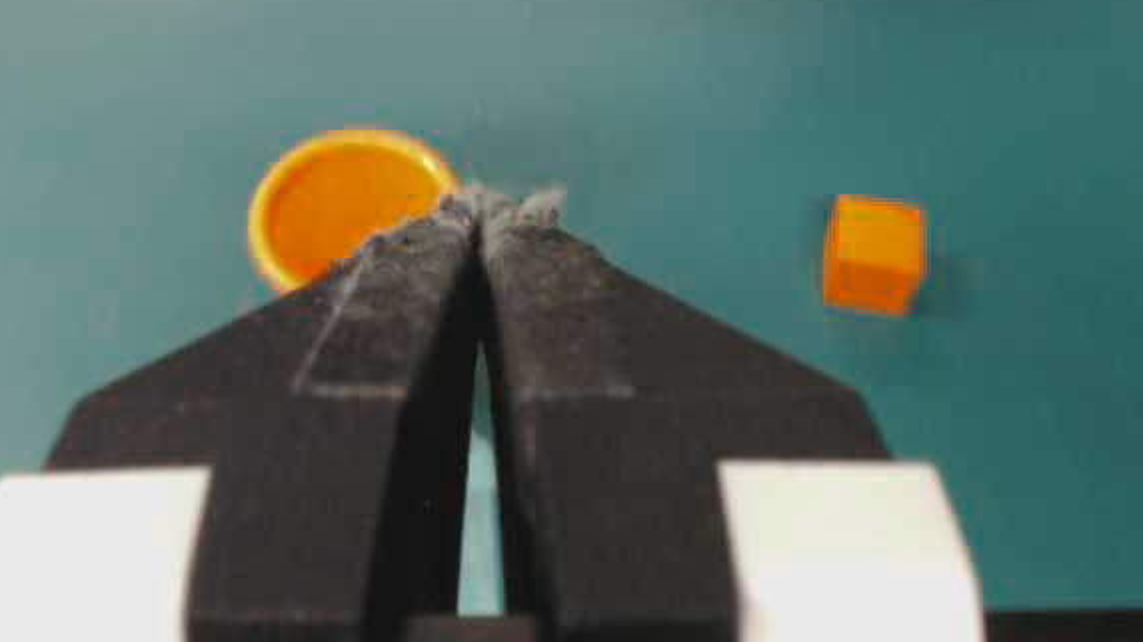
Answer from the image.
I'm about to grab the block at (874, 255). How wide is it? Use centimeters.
3.2 cm

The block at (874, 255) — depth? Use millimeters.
405 mm

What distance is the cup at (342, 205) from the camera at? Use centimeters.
38.6 cm

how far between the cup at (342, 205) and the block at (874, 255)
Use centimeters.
16.6 cm

